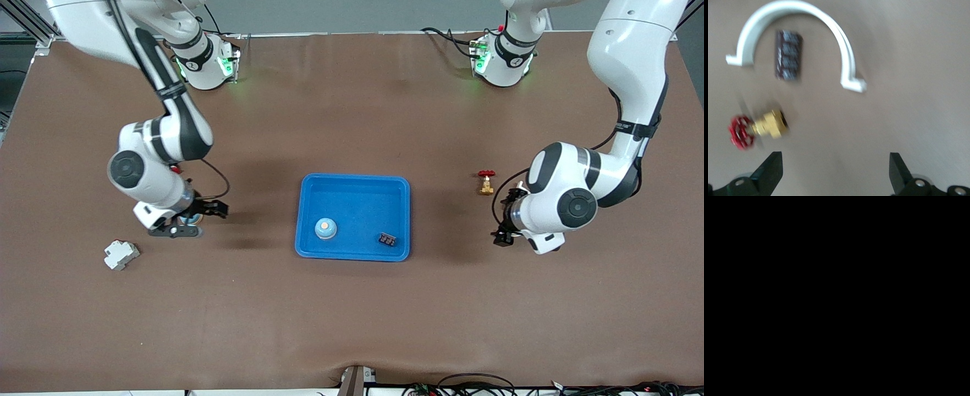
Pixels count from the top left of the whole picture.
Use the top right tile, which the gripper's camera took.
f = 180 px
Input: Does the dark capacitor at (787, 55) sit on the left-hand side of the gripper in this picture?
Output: Yes.
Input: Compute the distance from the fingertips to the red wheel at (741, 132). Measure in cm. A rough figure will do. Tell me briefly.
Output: approx 18 cm
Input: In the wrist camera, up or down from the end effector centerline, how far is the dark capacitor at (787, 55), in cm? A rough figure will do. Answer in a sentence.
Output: It's 10 cm up.
